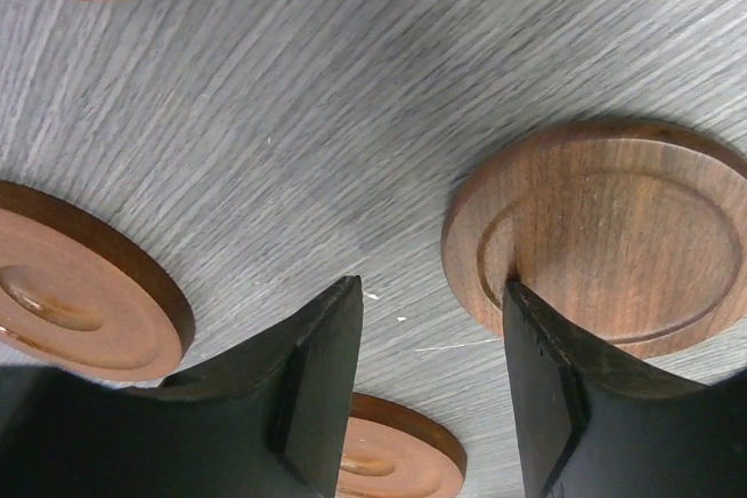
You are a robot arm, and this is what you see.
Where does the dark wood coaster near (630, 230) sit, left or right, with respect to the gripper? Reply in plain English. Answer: To grasp the dark wood coaster near (630, 230), the jaws have to slide right.
